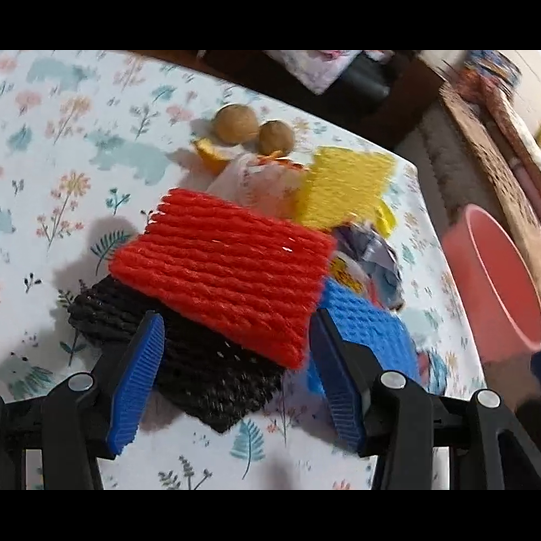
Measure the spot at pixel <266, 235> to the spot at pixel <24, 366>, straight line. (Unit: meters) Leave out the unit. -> 0.131
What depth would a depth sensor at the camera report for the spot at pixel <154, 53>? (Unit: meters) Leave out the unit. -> 1.152
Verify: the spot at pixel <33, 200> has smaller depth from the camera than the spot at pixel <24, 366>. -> No.
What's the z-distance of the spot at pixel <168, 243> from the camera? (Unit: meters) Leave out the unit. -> 0.149
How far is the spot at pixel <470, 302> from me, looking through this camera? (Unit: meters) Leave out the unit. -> 0.336
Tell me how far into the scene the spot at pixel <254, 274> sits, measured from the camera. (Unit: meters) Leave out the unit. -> 0.144
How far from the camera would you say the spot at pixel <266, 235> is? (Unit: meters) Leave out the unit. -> 0.153
